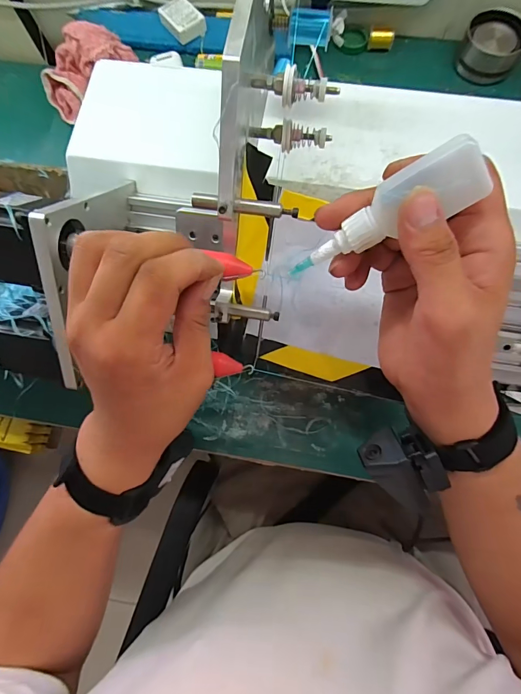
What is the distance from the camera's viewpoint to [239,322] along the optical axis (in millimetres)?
345

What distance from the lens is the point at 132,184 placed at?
1.160 ft

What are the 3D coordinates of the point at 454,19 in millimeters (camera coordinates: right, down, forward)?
(257, -433, 515)

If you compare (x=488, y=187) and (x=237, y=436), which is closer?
(x=488, y=187)

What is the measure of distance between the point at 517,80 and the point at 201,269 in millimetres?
558

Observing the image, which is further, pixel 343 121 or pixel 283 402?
pixel 283 402

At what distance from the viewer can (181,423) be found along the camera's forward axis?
27.3 centimetres

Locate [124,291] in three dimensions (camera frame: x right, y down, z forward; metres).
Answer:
(-0.073, -0.030, 0.210)

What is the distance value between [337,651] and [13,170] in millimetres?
511

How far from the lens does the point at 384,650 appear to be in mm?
256

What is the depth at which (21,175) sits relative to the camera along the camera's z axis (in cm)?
40.9

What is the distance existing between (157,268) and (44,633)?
0.301 m

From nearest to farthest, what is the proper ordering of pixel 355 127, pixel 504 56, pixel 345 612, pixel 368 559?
pixel 345 612, pixel 355 127, pixel 368 559, pixel 504 56

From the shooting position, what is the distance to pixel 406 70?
0.533m

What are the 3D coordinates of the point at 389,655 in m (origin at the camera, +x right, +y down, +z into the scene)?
(0.083, 0.199, 0.251)

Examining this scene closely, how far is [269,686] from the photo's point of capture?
8.80 inches

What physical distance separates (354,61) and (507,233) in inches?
18.15

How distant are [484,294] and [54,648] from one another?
1.307 feet

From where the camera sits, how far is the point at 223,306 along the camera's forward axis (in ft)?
0.992

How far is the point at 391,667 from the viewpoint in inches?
9.51

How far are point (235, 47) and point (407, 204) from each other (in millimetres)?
131

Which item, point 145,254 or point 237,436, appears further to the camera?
point 237,436

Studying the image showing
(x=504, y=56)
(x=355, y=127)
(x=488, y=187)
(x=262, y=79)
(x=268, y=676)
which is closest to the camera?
(x=488, y=187)
